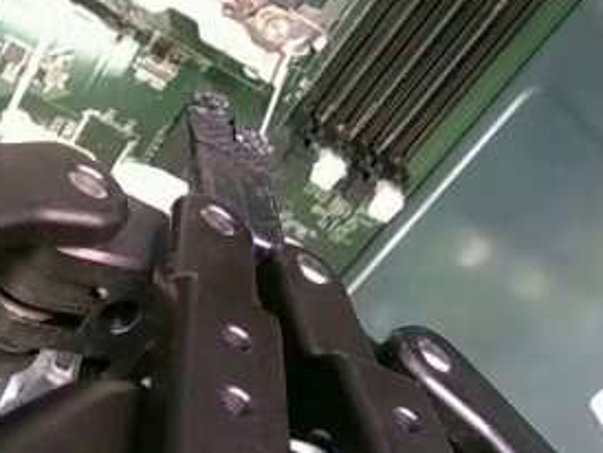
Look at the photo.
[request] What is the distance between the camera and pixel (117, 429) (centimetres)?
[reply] 8.1 centimetres.
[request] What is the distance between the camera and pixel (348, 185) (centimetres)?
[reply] 25.1 centimetres.
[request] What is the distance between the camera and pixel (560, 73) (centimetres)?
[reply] 24.4 centimetres.
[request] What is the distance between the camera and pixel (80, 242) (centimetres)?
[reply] 10.8 centimetres.
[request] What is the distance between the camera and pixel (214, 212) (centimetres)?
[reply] 12.5 centimetres.
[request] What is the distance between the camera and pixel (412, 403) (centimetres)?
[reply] 10.2 centimetres.
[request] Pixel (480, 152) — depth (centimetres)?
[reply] 25.8 centimetres.
